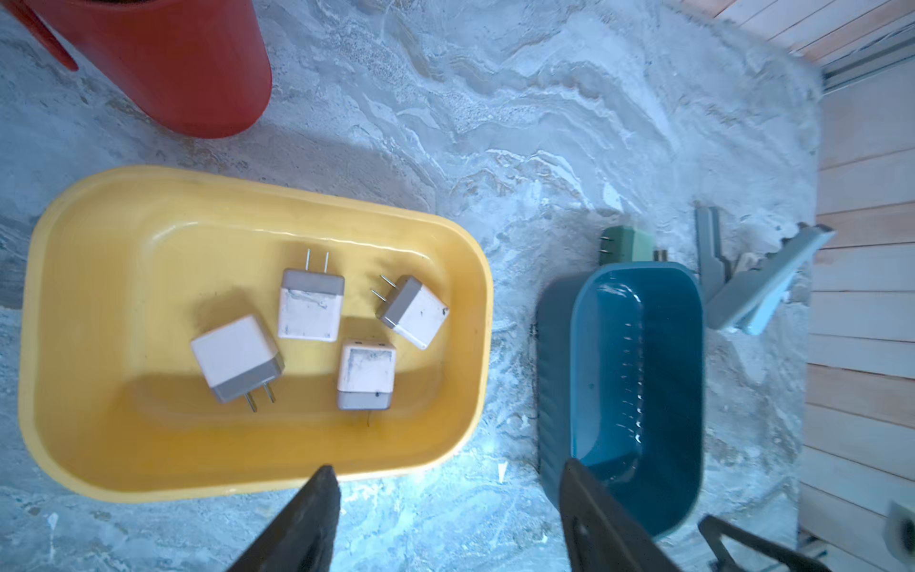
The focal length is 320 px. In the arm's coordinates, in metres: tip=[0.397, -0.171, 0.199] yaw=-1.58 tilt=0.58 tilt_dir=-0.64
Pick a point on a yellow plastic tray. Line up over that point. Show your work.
Yellow plastic tray: at (160, 253)
Where the gripper would land: (377, 361)
Gap right in the image ≈ -0.138 m
Gap up in the image ≈ 0.074 m
Image right, in the arm's axes = (cos(yaw), sin(yaw)) = (cos(-1.58), sin(-1.58)) = (-0.009, -1.000)
Image up, in the arm's axes = (-sin(yaw), cos(yaw)) = (1.000, -0.009)
Move = gap right × image right + gap up × image up = -0.138 × (-0.009, -1.000) + 0.074 × (1.000, -0.009) = (0.075, 0.137) m
New position = tip + move = (0.397, -0.171) + (0.075, 0.137) = (0.472, -0.034) m
Length of the move = √(0.075² + 0.137²) = 0.156 m
Lined up already (within 0.02 m)? 0.156 ≥ 0.02, so no
